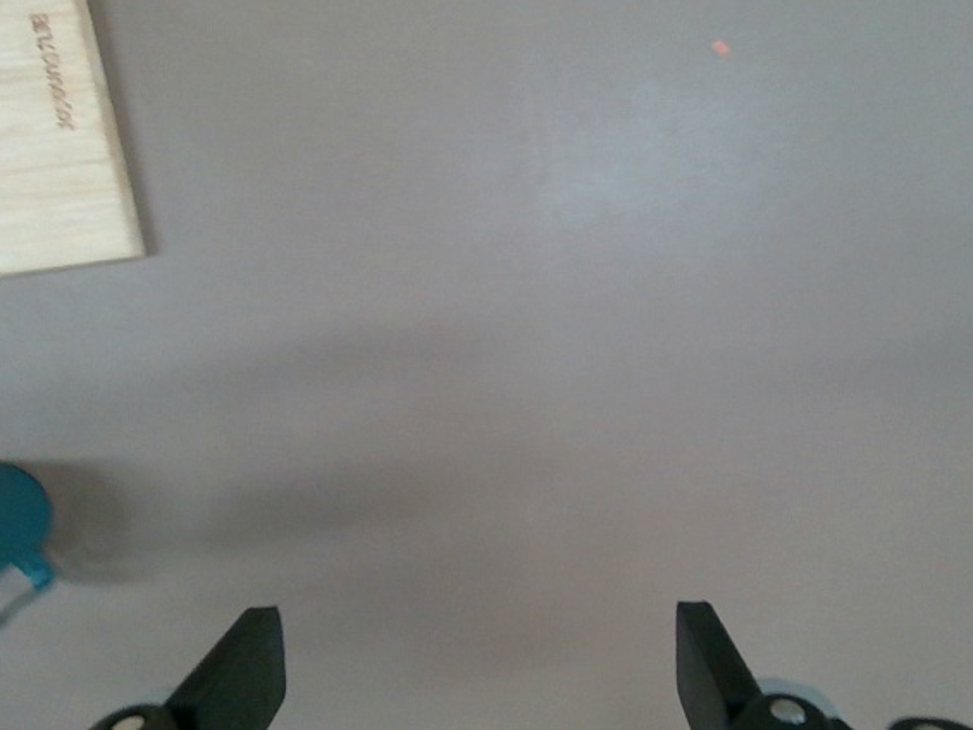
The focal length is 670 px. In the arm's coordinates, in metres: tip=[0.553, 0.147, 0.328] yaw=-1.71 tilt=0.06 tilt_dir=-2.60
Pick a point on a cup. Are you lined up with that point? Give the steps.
Cup: pixel (4, 538)
Going straight down, the gripper lands at: (487, 378)
Gap right in the picture ≈ -0.321 m
Gap up in the picture ≈ -0.091 m
Picture right, in the arm's axes = (cos(yaw), sin(yaw)) = (cos(-1.71), sin(-1.71)) = (-0.139, -0.990)
Picture up, in the arm's axes = (-sin(yaw), cos(yaw)) = (0.990, -0.139)
Move = gap right × picture right + gap up × picture up = -0.321 × (-0.139, -0.990) + (-0.091) × (0.990, -0.139) = (-0.045, 0.330) m
New position = tip + move = (0.553, 0.147) + (-0.045, 0.330) = (0.508, 0.477) m
Distance to move = √((-0.045)² + 0.330²) = 0.333 m
Lined up (within 0.02 m)? 0.333 ≥ 0.02, so no
